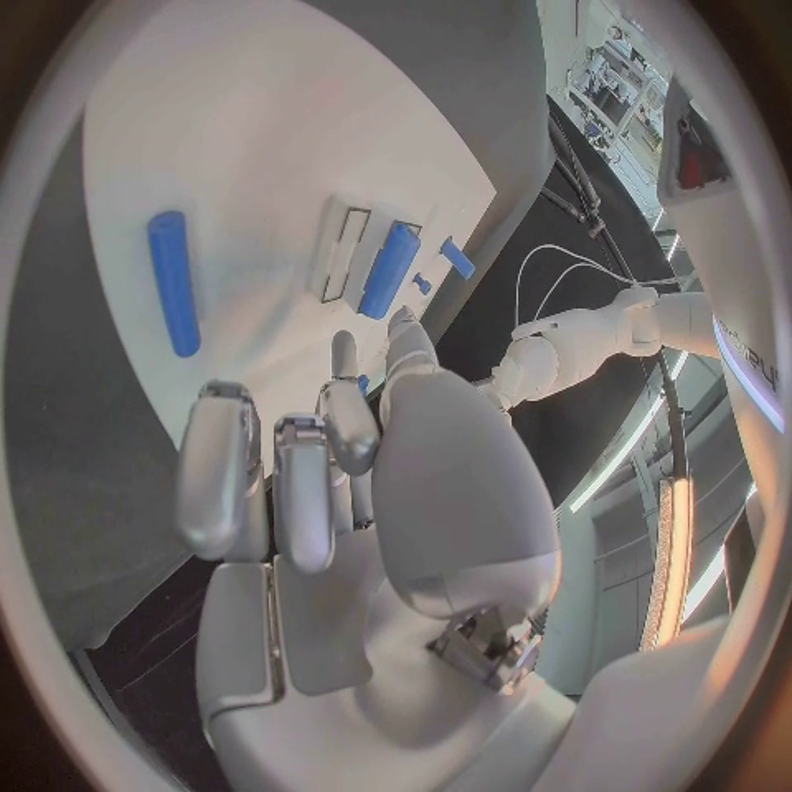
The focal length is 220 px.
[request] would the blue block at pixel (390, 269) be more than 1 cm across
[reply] yes
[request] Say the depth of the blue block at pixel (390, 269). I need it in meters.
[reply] The depth is 0.15 m.
